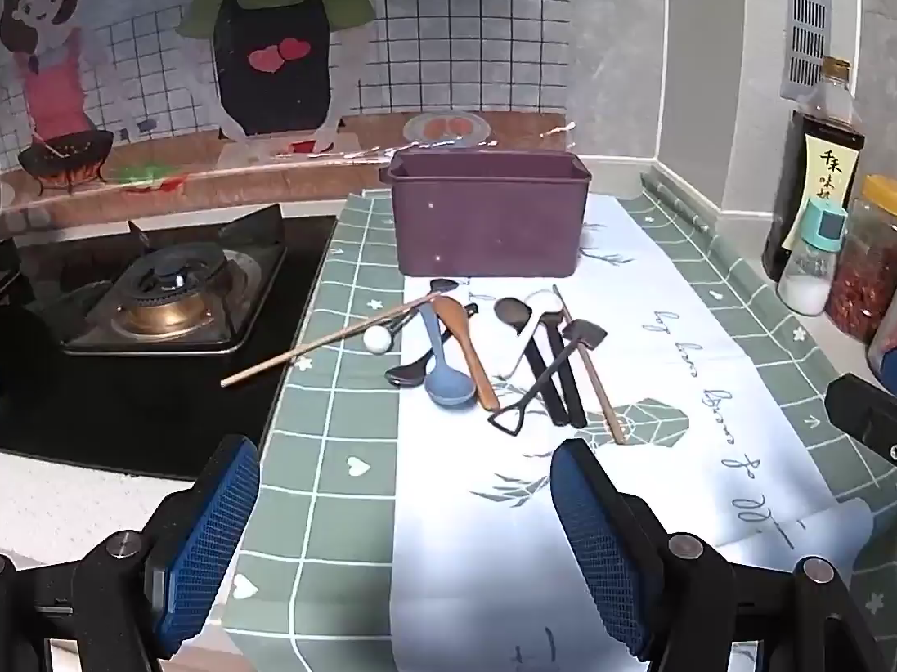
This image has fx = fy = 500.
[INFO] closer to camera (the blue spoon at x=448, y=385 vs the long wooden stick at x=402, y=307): blue spoon
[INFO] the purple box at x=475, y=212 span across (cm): 18.0
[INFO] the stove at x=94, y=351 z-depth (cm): 40.6
